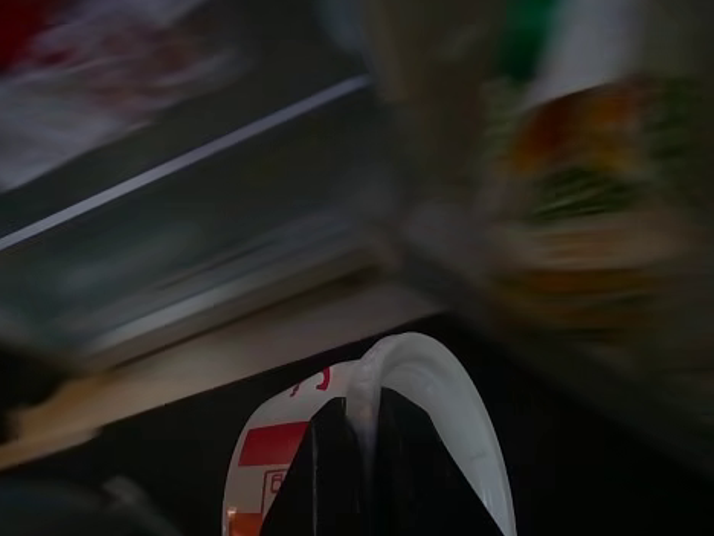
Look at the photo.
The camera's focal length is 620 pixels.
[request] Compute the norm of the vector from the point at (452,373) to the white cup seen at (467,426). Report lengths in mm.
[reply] 15mm
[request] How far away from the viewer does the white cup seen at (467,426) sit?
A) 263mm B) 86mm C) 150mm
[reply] C
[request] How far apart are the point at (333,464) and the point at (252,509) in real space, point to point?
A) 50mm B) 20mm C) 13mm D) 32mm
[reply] A
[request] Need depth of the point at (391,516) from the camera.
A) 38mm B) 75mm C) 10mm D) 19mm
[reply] B
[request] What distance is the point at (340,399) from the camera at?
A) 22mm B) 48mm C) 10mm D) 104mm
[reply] D
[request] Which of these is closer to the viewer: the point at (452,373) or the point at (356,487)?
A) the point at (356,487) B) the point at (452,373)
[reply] A
